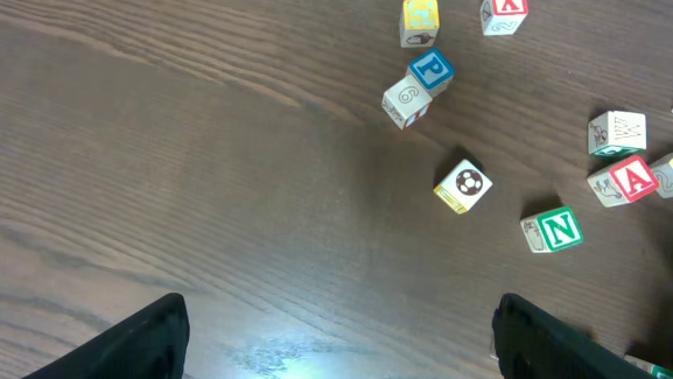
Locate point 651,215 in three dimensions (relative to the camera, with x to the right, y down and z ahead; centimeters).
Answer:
(27.0, 2.2, 32.1)

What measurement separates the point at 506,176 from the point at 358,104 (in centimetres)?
14.7

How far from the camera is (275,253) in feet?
1.08

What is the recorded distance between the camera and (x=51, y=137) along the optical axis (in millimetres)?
358

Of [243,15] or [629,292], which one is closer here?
[629,292]

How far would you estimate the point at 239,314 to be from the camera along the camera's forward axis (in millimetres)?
320

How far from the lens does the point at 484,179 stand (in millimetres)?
302

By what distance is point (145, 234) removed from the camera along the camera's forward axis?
336mm

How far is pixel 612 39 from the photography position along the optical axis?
353mm

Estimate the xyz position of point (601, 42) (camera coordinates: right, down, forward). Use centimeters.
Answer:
(25.1, -13.9, 35.3)

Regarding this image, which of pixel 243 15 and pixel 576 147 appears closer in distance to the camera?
pixel 576 147

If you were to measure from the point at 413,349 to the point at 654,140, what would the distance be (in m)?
0.28

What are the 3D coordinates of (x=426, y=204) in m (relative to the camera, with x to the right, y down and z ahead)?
(0.078, 0.013, 0.331)

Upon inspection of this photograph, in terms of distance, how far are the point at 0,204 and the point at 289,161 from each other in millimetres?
272

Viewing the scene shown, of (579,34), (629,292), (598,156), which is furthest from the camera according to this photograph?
(579,34)

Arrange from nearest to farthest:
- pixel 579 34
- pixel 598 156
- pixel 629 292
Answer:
pixel 629 292 → pixel 598 156 → pixel 579 34

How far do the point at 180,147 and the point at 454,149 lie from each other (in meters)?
0.25

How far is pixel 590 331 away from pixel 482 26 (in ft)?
0.94

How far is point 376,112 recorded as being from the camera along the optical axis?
13.72 inches

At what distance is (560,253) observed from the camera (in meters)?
0.32

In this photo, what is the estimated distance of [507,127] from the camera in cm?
34.1

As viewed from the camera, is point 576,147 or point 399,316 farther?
point 576,147

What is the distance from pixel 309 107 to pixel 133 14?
0.691 feet
